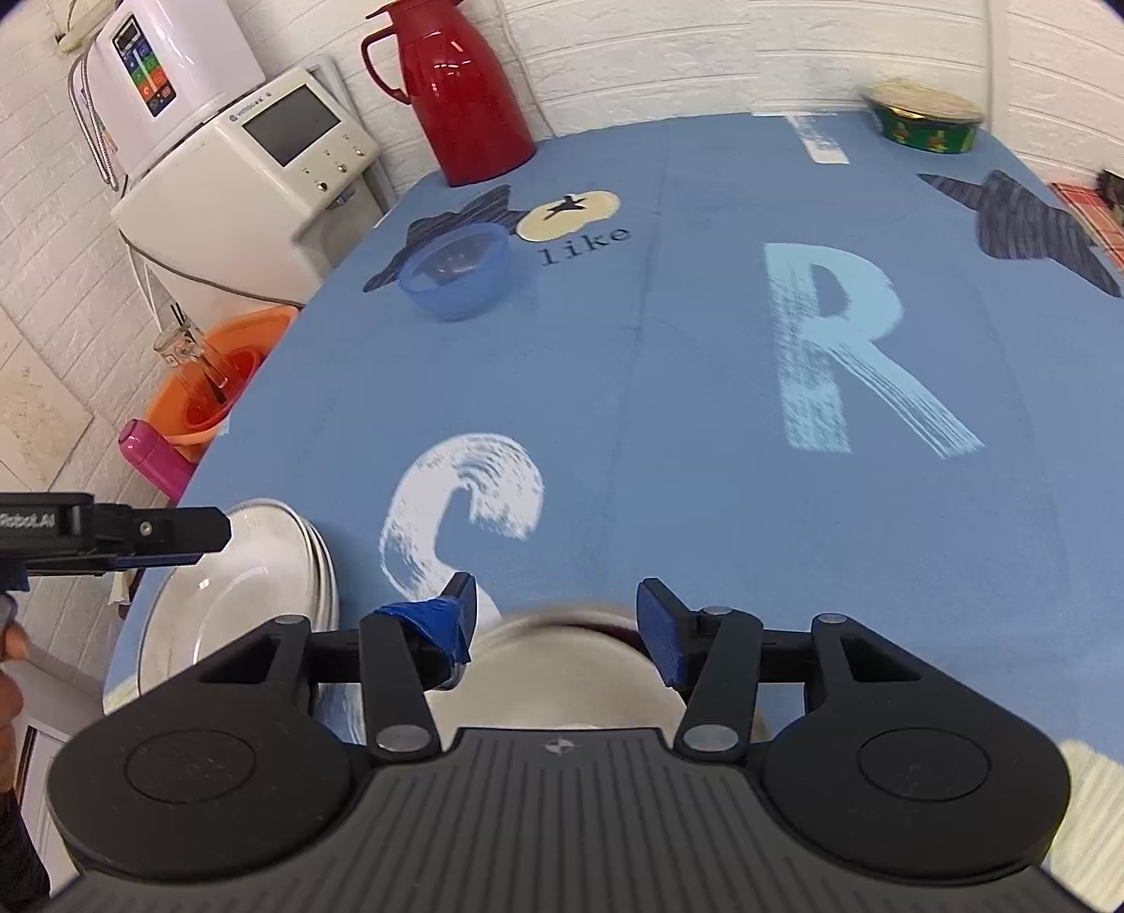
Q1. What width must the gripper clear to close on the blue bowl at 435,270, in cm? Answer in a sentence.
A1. From the image, the width of the blue bowl at 435,270 is estimated at 8.5 cm.

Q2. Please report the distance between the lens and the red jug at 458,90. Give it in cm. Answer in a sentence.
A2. From where the picture was taken, the red jug at 458,90 is about 54.2 cm away.

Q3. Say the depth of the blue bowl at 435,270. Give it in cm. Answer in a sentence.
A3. The estimated depth of the blue bowl at 435,270 from the camera is 43.8 cm.

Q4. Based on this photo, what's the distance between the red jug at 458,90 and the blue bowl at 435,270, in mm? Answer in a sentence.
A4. A string stretched from the red jug at 458,90 to the blue bowl at 435,270 would measure 321 mm.

